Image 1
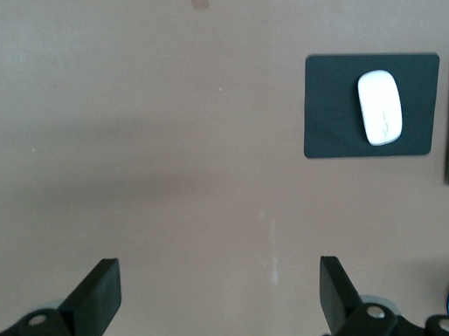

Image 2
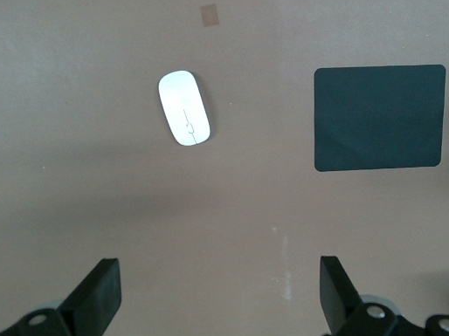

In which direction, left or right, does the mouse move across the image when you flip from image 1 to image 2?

left

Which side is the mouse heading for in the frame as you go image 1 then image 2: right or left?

left

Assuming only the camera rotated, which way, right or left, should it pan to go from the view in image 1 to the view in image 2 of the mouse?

right

